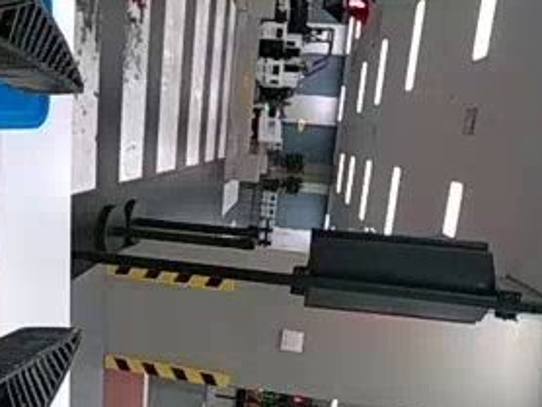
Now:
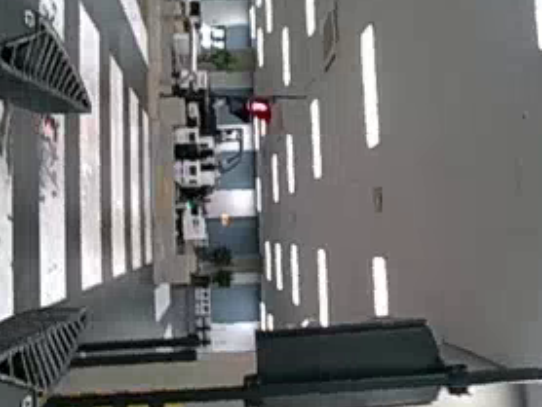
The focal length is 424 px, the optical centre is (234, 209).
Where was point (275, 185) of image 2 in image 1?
[361, 95]
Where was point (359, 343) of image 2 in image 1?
[413, 255]
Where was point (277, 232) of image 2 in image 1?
[355, 145]
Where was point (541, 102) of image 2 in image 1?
out of view
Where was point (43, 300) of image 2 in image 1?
[122, 177]
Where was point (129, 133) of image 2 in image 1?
[214, 23]
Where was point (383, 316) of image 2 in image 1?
[446, 236]
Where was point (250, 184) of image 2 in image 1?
[334, 91]
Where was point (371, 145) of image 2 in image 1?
[476, 58]
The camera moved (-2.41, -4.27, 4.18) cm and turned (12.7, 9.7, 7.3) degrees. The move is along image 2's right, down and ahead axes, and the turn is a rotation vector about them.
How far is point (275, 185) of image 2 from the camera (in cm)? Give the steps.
In image 1: (361, 95)
Lens distortion: small
Without the rotation = (361, 95) rotated by (-12.7, -9.7, -7.3) degrees = (274, 184)
Shift in x = 274 - 275 = -1 px, too small to triangulate
Depth by eye ≈ 953.0 cm
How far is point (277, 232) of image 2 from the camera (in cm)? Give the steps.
In image 1: (355, 145)
Lens distortion: small
Without the rotation = (355, 145) rotated by (-12.7, -9.7, -7.3) degrees = (276, 230)
Shift in y = 230 - 232 = -2 px, too small to triangulate
Depth by eye ≈ 957.2 cm
